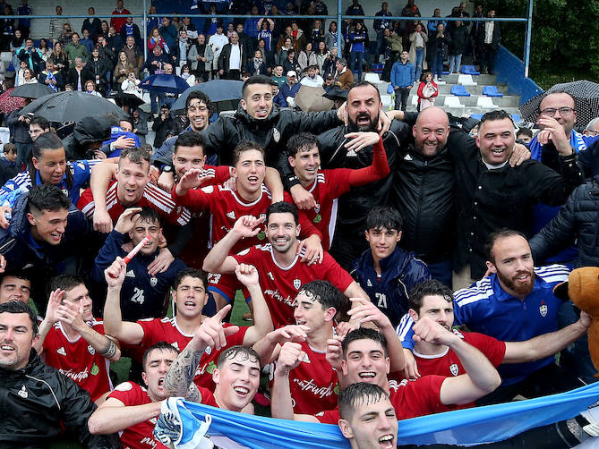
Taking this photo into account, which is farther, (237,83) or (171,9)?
(171,9)

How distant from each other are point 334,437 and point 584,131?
761 centimetres

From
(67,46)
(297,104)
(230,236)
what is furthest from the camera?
(67,46)

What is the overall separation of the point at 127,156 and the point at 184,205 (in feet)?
2.01

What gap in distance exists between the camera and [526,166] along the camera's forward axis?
5591 mm

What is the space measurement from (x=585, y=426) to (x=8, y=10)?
21713 mm

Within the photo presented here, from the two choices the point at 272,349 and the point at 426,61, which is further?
the point at 426,61

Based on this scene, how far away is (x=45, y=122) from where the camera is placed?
9.80 meters

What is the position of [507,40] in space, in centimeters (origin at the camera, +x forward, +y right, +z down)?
(2830, 765, -681)

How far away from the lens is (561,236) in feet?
15.7

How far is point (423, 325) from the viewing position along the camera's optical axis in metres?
3.71

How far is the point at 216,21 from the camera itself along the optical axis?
21.0 meters

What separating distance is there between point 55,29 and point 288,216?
1973cm

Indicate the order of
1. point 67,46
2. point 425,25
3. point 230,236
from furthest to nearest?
point 425,25, point 67,46, point 230,236

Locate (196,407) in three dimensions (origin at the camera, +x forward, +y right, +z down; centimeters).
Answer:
(330, -51, 90)

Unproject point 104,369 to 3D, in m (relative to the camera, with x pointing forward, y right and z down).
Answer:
(4.74, -1.39, 1.04)

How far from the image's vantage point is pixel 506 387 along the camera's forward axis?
4.64 m

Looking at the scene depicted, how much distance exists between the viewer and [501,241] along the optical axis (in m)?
4.59

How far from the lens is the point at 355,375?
145 inches

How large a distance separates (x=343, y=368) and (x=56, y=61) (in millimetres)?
15849

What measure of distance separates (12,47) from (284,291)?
16672mm

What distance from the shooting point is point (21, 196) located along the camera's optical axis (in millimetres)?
5336

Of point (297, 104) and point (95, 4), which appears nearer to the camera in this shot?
point (297, 104)
